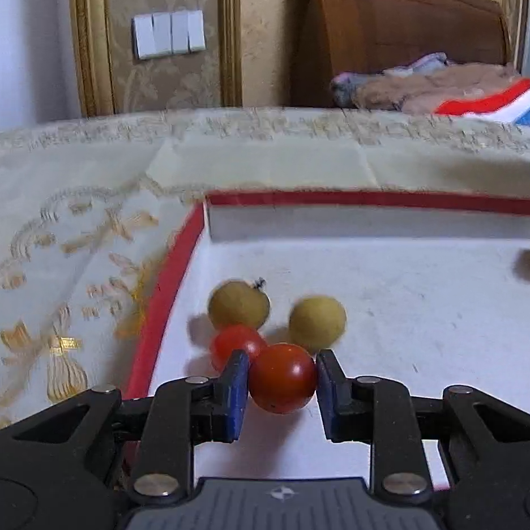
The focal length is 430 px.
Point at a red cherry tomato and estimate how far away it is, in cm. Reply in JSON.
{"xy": [283, 373], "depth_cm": 13.0}
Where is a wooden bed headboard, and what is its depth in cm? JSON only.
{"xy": [371, 15], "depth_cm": 115.7}
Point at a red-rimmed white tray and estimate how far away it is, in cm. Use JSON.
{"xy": [437, 286], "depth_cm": 24.1}
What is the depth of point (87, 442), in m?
0.07
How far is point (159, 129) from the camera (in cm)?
48.5
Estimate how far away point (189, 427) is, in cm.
7.9
